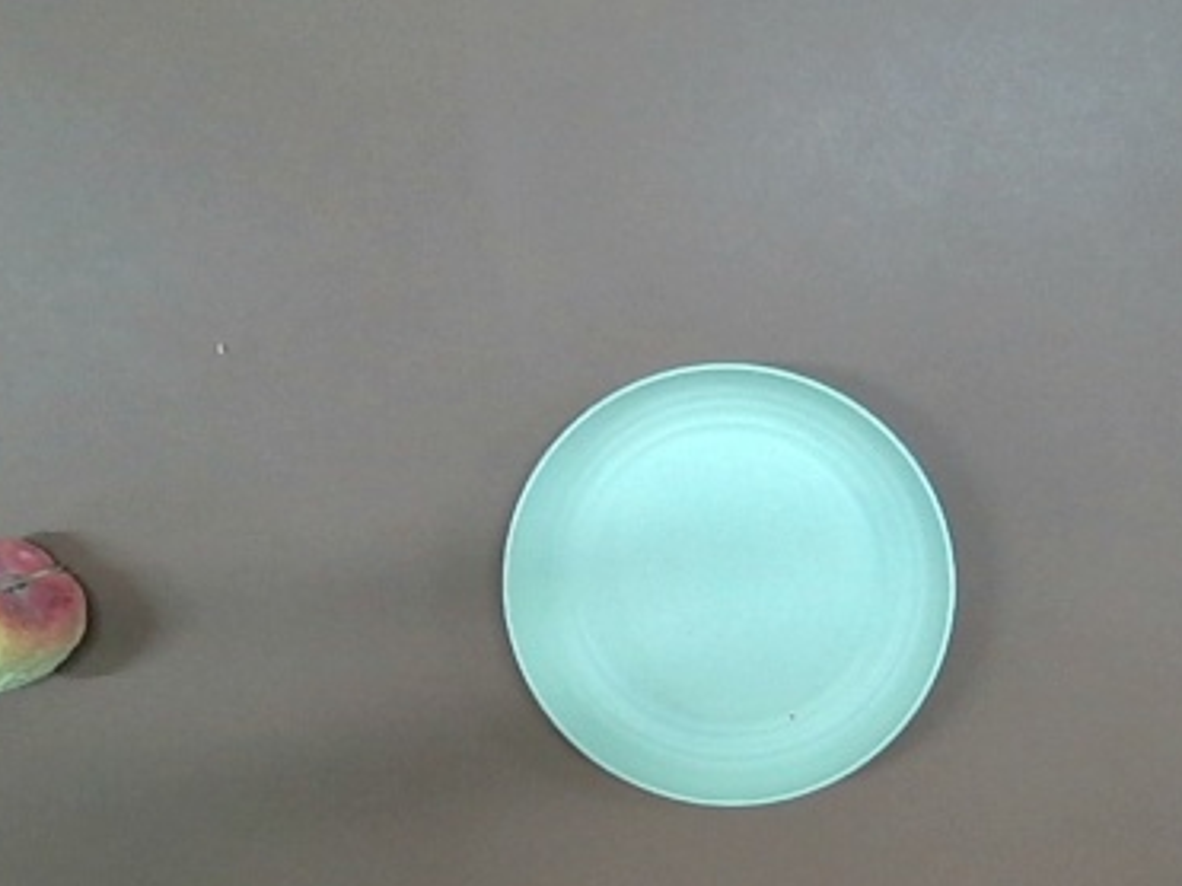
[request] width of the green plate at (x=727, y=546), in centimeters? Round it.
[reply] 22 centimeters
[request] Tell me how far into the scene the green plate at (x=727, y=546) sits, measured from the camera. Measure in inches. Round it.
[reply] 25 inches
